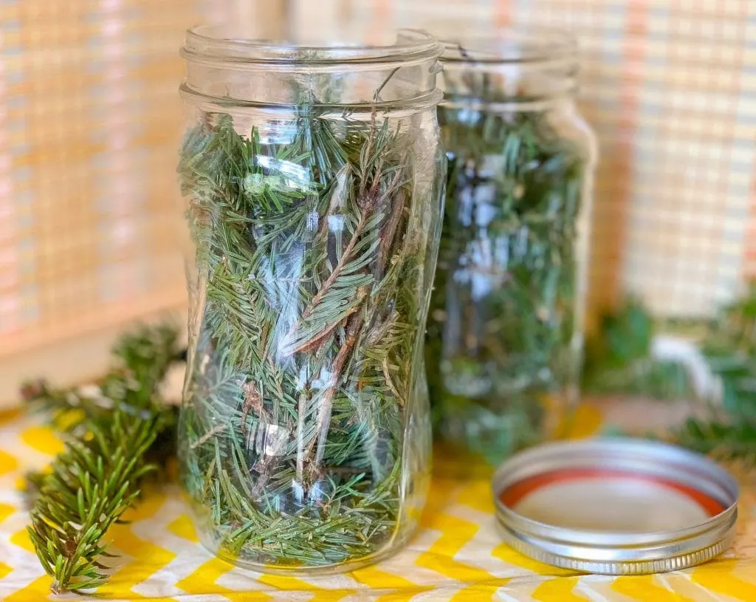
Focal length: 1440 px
The bigger of the two, the tall glass jar @ (x=307, y=295) or the metal jar lid, is the tall glass jar.
To grasp the tall glass jar @ (x=307, y=295), the gripper must open about 78mm.
Looking at the threaded jar neck @ (x=311, y=69) and the second glass jar @ (x=511, y=244), the one that is larger in reality is the second glass jar.
The tall glass jar @ (x=307, y=295) has a depth from the camera of 459mm.
Measured from the camera, the farther of the metal jar lid and the threaded jar neck @ (x=311, y=69) is the metal jar lid.
